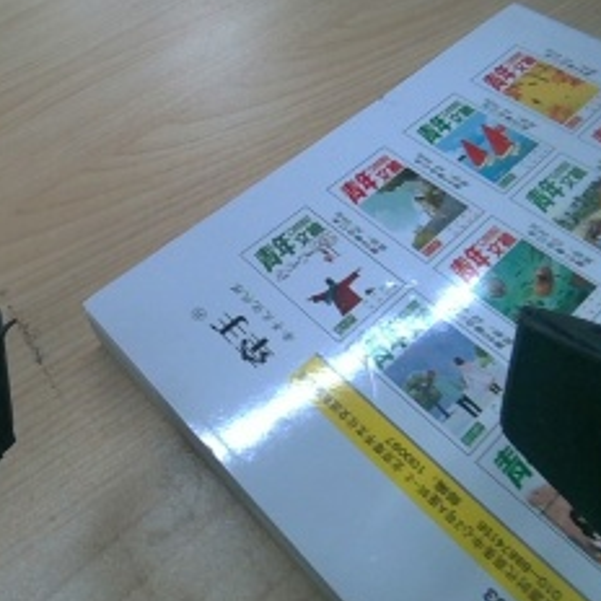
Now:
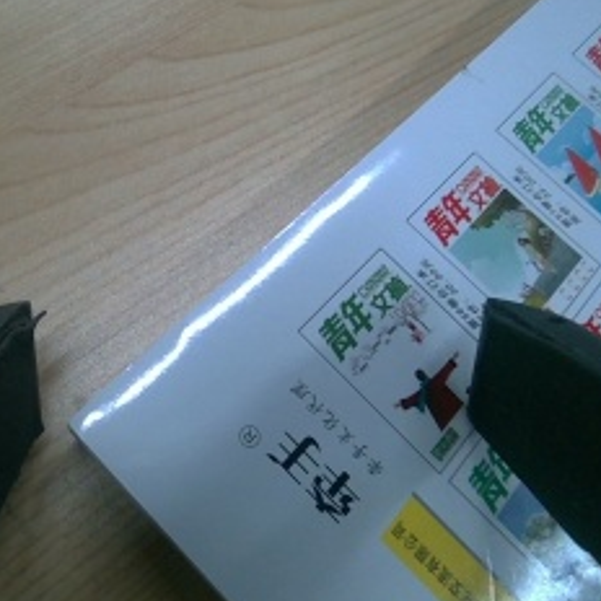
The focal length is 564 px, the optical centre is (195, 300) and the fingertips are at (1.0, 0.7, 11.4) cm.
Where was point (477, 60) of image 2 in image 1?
[392, 92]
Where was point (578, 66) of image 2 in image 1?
[475, 87]
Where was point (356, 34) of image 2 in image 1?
[320, 93]
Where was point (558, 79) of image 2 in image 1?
[457, 96]
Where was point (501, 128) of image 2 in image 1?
[407, 130]
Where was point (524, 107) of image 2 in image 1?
[427, 116]
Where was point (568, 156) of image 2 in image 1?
[462, 144]
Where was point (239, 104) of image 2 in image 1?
[230, 144]
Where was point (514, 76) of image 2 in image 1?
[420, 98]
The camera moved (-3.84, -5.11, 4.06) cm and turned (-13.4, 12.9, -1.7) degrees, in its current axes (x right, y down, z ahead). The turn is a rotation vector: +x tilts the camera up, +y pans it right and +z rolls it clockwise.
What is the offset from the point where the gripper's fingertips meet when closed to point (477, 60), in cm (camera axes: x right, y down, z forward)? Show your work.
In image 1: (392, 92)
Lens distortion: small
With the camera's turn undone = (392, 92) rotated by (13.4, -12.9, 1.7) degrees = (281, -53)
Disparity in x = 281 - 477 = -196 px
Pixels from centre = 281 - 195 = 86 px
Depth = (focal length * move right - pixels from centre * move ahead) / disparity = (564 * (-3.84) - 86 * 4.06) / (-196) = (-2165.76 - 349.16) / (-196) = -2514.92 / (-196) = 12.8 cm
Right of the camera = (x - centre x) * depth / focal length = (477 - 195) * 12.8 / 564 = 6.4 cm
Down from the camera = (y - centre y) * depth / focal length = (60 - 300) * 12.8 / 564 = -5.4 cm
From the fingertips = (right, down, depth) - fingertips = (6.4, -5.4, 12.8) - (1.0, 0.7, 11.4) = (5.4, -6.1, 1.4) cm
Between the fingers? no
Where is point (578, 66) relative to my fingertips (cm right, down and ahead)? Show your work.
In image 1: (475, 87)
Lens distortion: small
With the camera's turn undone = (475, 87) rotated by (13.4, -12.9, 1.7) degrees = (361, -47)
Disparity in x = 361 - 578 = -217 px
Pixels from centre = 361 - 195 = 166 px
Depth = (focal length * move right - pixels from centre * move ahead) / disparity = (564 * (-3.84) - 166 * 4.06) / (-217) = (-2165.76 - 673.96) / (-217) = -2839.72 / (-217) = 13.1 cm
Right of the camera = (x - centre x) * depth / focal length = (578 - 195) * 13.1 / 564 = 8.9 cm
Down from the camera = (y - centre y) * depth / focal length = (66 - 300) * 13.1 / 564 = -5.4 cm
From the fingertips = (right, down, depth) - fingertips = (8.9, -5.4, 13.1) - (1.0, 0.7, 11.4) = (7.9, -6.1, 1.7) cm
Between the fingers? no
